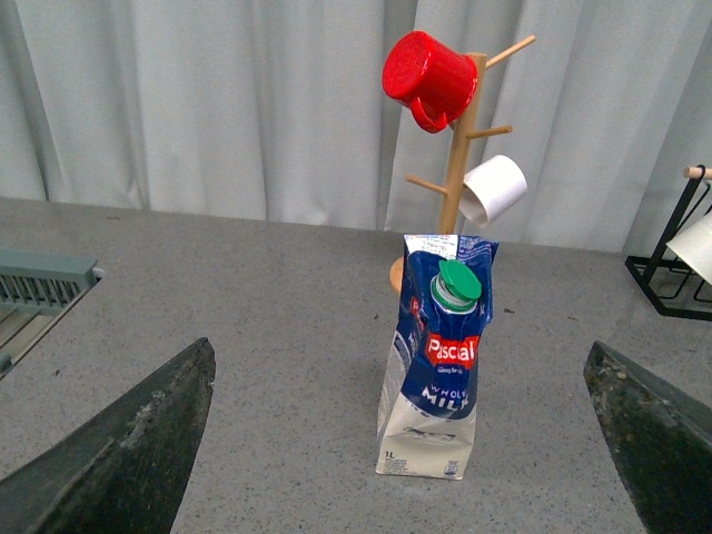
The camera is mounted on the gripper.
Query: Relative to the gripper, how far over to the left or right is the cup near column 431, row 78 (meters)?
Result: 0.06 meters to the right
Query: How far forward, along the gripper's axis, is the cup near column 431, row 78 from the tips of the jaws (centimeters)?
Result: approximately 36 centimeters
